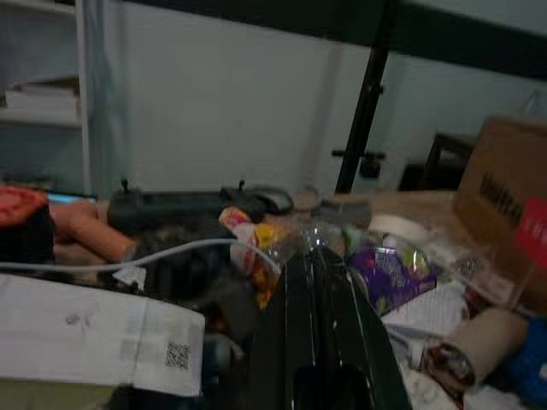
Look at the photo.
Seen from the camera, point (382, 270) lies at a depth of 0.347 meters.
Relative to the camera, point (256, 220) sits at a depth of 0.469 meters.
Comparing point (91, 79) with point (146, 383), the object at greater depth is point (91, 79).
